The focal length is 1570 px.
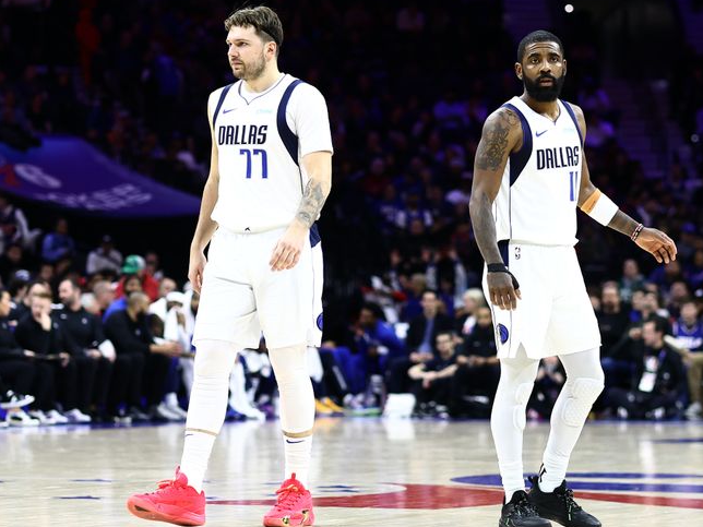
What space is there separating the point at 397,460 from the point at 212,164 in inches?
172

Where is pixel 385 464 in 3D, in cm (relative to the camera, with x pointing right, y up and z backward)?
(24, -138, -1076)

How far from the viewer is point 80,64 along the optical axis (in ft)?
74.2

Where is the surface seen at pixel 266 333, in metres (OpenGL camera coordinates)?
(-0.37, -0.31, -6.89)

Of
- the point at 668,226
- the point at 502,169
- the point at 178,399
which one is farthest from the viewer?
the point at 668,226

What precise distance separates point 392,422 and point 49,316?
153 inches

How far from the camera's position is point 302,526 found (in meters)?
6.74

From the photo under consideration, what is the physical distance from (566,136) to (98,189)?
13344 millimetres

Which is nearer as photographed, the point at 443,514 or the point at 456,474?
the point at 443,514

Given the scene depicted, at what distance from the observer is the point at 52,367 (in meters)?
16.4

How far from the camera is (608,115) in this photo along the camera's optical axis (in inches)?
1094

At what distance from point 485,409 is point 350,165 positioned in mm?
6157

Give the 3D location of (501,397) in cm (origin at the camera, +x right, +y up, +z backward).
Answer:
(67, -60, -700)

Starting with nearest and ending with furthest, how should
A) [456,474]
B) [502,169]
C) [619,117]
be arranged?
[502,169]
[456,474]
[619,117]

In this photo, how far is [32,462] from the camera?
10724 millimetres

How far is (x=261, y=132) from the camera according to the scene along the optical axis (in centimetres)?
685

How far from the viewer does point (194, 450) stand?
677cm

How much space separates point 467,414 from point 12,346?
5531mm

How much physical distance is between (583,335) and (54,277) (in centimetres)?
1217

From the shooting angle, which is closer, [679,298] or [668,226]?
[679,298]

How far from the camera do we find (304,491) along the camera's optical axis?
687 cm

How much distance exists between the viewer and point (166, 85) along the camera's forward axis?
23.0m

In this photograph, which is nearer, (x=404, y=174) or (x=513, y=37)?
(x=404, y=174)
